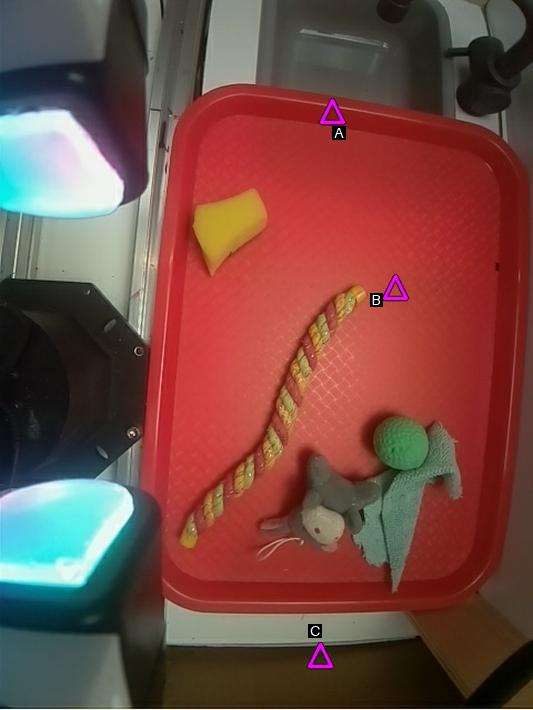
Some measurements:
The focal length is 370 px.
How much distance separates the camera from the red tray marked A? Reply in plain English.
Estimated at 29.7 cm.
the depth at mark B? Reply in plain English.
The camera is 30.4 cm from mark B.
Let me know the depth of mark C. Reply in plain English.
Mark C sits about 28.0 cm away.
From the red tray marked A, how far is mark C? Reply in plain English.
Somewhere around 45.1 cm.
